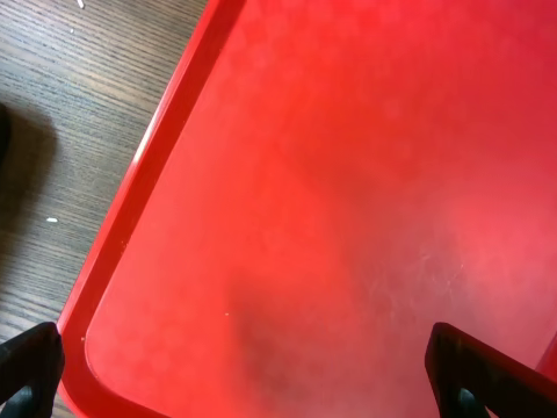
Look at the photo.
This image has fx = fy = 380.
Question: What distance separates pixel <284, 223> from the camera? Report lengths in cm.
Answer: 22.4 cm

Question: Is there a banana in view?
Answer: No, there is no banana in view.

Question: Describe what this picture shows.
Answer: A shiny red tray with a raised rim and rounded corner sits on a grey-brown wood-grain surface, with black gripper parts at the lower edges of the view.

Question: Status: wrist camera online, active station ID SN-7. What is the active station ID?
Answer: The active station ID is SN-7.

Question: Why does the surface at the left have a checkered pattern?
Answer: It isn't checkered; it has a streaky wood-grain pattern.

